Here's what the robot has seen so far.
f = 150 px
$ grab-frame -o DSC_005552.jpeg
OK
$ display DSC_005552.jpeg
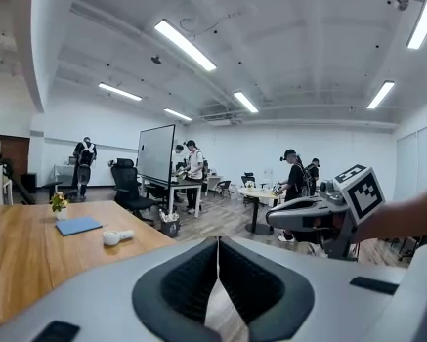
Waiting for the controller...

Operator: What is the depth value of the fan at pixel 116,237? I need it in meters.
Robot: 0.55
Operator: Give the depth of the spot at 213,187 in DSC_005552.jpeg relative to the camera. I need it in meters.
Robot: 5.42
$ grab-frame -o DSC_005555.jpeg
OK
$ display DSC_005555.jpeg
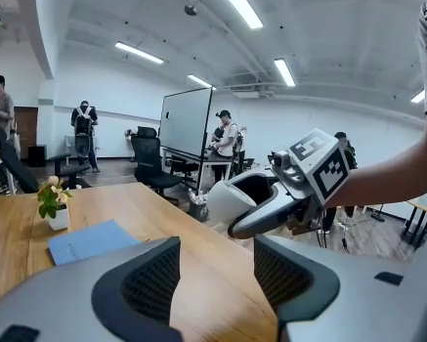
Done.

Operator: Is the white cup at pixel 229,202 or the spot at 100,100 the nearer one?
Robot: white cup at pixel 229,202
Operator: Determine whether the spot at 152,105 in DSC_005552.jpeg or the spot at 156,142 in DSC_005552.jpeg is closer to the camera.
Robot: spot at 156,142 in DSC_005552.jpeg
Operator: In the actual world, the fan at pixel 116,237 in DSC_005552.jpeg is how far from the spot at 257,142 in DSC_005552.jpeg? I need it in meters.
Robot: 5.04
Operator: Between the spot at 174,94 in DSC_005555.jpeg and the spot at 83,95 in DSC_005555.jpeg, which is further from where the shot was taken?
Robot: spot at 83,95 in DSC_005555.jpeg
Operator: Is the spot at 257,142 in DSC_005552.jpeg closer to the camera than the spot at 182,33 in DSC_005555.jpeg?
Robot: No.
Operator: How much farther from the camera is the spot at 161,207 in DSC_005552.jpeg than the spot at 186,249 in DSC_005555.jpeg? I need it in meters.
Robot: 1.94
